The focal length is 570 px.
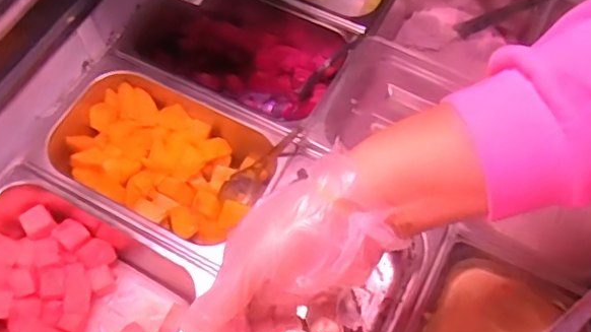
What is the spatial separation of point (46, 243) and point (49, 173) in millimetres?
75

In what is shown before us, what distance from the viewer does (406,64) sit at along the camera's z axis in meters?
0.652

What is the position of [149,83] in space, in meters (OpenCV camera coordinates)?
(-0.167, -0.094, 0.653)

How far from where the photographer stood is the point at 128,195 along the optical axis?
0.633 meters

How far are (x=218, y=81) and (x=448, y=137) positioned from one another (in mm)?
449

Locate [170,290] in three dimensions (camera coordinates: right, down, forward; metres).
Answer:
(-0.139, 0.138, 0.632)

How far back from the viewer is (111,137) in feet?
2.169

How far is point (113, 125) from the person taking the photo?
2.178 feet

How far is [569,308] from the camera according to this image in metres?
0.536

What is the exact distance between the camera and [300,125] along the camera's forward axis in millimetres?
629

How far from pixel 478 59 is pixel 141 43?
408 millimetres

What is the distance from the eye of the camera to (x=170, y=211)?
2.118ft

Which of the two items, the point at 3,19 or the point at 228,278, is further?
the point at 3,19

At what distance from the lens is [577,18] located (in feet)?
1.075

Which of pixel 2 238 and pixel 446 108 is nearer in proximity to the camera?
pixel 446 108

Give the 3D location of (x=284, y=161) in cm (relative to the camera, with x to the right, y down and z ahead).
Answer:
(-1.1, -0.4, 60.3)

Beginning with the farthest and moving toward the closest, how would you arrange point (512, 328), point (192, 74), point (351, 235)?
point (192, 74), point (512, 328), point (351, 235)

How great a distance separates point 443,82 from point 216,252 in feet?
1.016

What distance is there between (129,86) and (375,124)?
28.8 centimetres

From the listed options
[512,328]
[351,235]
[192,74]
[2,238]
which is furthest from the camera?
[192,74]

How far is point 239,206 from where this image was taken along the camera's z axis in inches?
25.89

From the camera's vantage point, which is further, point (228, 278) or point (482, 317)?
point (482, 317)
